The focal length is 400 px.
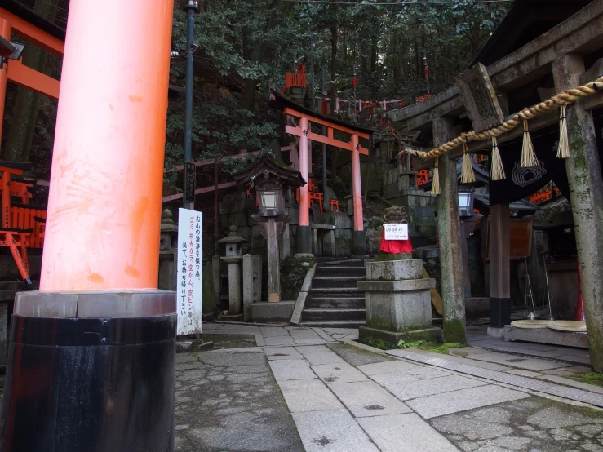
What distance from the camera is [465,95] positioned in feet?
18.4

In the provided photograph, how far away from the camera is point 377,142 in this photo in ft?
63.2

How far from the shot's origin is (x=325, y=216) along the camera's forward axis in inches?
568

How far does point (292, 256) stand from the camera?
12531 mm

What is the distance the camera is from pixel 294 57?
15148 mm

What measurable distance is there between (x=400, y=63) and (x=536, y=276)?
68.1ft

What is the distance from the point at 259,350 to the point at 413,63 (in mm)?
26571

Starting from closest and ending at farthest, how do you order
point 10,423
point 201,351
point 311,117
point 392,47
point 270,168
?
1. point 10,423
2. point 201,351
3. point 270,168
4. point 311,117
5. point 392,47

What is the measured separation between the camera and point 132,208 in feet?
5.84

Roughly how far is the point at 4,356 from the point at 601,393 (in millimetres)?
6620

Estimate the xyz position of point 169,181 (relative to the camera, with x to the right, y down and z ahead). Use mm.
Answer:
(-3910, -1315, 11742)

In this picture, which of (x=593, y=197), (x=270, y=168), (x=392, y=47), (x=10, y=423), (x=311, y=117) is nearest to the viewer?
(x=10, y=423)

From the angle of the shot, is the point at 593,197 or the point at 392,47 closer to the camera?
the point at 593,197

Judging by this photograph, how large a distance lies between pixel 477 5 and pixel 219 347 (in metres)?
10.8

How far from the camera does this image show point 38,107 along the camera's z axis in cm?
1093

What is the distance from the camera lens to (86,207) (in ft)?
5.55

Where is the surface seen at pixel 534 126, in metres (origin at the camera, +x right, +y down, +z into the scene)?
(2.90, -1.23, 4.94)

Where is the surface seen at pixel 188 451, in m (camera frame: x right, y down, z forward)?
(-0.76, 1.52, 2.68)

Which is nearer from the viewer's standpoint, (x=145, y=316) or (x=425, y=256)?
(x=145, y=316)

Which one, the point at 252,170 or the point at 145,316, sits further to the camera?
the point at 252,170

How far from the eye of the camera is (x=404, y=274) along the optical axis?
623cm

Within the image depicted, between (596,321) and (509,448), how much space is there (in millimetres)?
2328

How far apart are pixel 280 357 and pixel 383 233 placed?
103 inches
